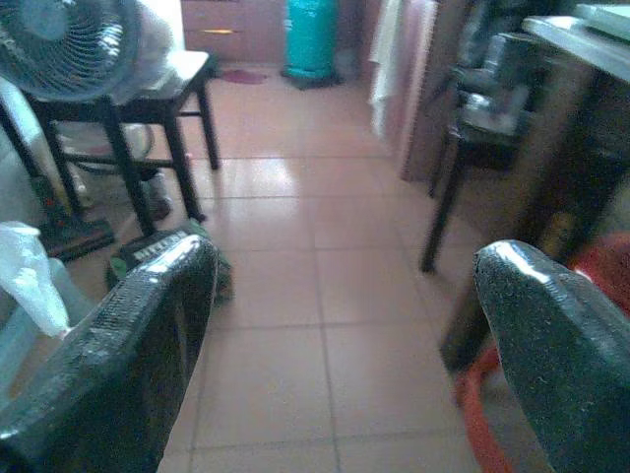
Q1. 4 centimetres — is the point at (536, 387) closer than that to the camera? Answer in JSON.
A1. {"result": false}

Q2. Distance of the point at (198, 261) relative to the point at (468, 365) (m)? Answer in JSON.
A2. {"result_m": 0.907}

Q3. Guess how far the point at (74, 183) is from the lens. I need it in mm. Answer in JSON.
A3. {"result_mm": 1226}

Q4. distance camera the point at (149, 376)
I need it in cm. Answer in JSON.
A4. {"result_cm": 6.5}

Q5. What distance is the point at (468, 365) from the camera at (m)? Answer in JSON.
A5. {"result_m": 0.872}

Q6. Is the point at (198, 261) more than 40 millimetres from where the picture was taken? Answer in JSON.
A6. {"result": true}

